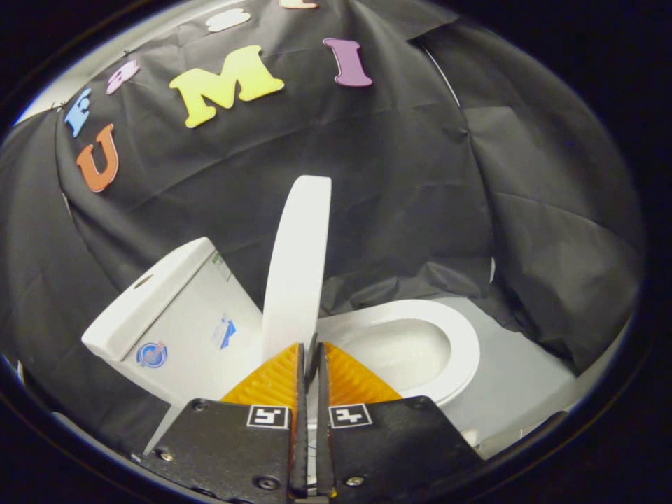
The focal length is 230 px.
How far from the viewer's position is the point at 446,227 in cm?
91.3

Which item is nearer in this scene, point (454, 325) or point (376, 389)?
point (376, 389)

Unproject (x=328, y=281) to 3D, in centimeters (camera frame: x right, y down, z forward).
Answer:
(-3.5, 17.0, 112.2)

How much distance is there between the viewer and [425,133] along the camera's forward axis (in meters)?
0.689

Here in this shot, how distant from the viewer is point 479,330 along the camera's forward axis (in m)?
0.701

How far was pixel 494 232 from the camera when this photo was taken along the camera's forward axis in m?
0.705

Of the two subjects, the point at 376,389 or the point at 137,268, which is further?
the point at 137,268

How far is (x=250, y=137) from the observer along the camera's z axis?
698 millimetres

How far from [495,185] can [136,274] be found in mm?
1684

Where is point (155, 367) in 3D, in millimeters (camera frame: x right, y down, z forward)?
(-256, 195, 200)

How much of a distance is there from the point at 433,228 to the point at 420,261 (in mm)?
212

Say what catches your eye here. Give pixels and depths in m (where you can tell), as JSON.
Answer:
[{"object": "bowl", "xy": [397, 350], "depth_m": 0.496}, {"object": "tank", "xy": [187, 329], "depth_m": 0.302}, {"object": "toilet seat", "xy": [453, 337], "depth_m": 0.414}, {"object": "pale grey floor", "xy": [516, 379]}]

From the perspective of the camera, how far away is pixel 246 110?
2.054 ft

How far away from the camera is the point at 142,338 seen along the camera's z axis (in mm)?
203

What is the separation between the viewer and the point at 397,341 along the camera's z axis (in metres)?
0.503

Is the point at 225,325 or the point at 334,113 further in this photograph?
the point at 334,113

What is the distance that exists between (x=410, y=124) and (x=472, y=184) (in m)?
0.348

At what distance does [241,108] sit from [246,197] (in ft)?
1.401
